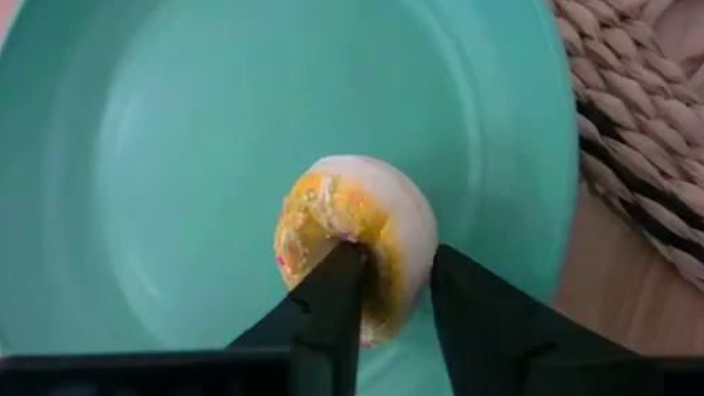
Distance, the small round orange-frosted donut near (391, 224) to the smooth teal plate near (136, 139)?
Around 4.5 inches, point to point.
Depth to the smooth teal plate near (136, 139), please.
The smooth teal plate near (136, 139) sits about 6.4 inches away.
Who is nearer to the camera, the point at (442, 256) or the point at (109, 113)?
Closer: the point at (442, 256)
